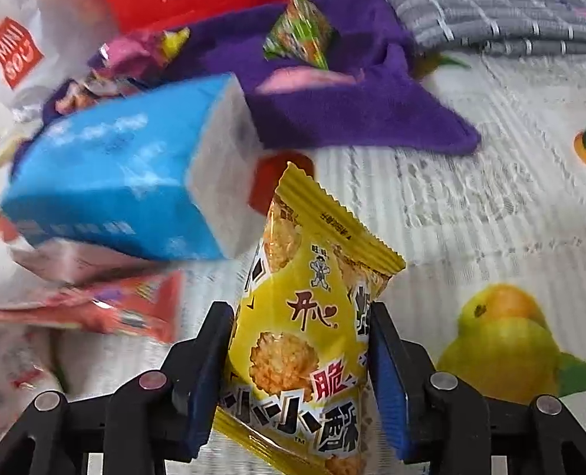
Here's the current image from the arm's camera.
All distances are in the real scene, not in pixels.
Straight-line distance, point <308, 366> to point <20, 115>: 0.580 m.
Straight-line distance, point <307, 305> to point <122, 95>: 0.284 m.
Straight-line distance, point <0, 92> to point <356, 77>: 0.520 m.
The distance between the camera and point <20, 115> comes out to 0.420 m.
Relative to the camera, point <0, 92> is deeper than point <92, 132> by 0.197 m.
